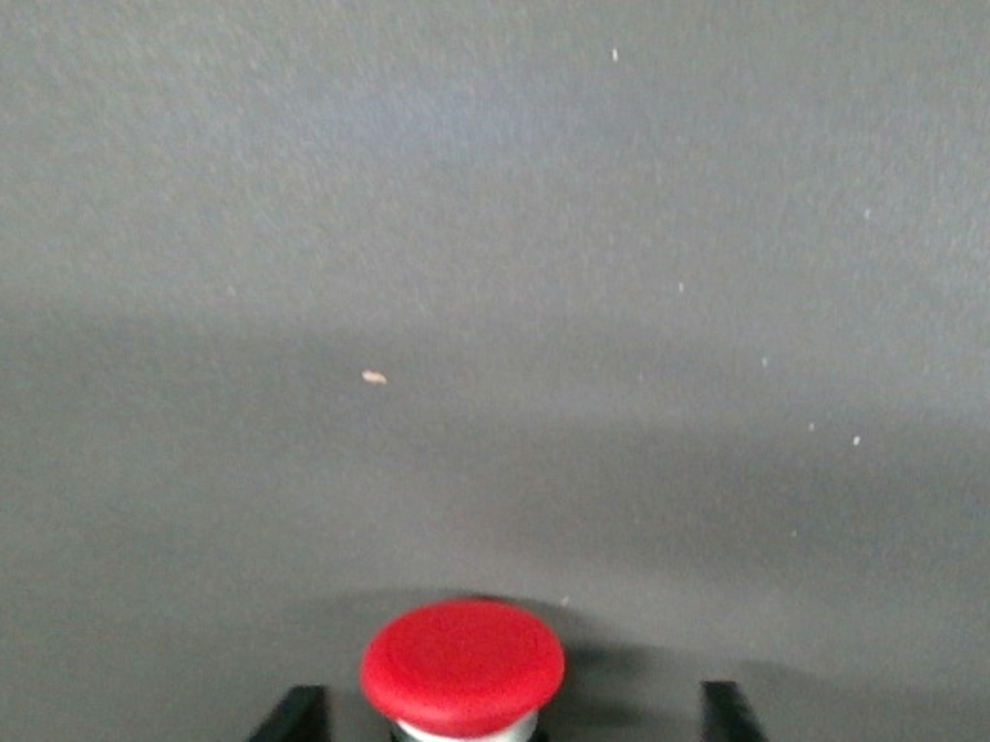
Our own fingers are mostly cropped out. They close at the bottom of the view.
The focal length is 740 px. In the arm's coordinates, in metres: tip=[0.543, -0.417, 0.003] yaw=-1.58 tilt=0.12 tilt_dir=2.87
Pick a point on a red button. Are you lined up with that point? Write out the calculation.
Red button: pixel (462, 729)
Where the gripper would land: (518, 739)
Gap right in the picture ≈ -0.006 m
Gap up in the picture ≈ 0.021 m
Picture right, in the arm's axes = (cos(yaw), sin(yaw)) = (cos(-1.58), sin(-1.58)) = (-0.009, -1.000)
Picture up, in the arm's axes = (-sin(yaw), cos(yaw)) = (1.000, -0.009)
Move = gap right * picture right + gap up * picture up = -0.006 * (-0.009, -1.000) + 0.021 * (1.000, -0.009) = (0.021, 0.006) m
Target = tip + move = (0.543, -0.417) + (0.021, 0.006) = (0.564, -0.411) m
Length of the move = sqrt(0.021^2 + 0.006^2) = 0.022 m
Lined up (within 0.02 m)? 0.022 >= 0.02, so no
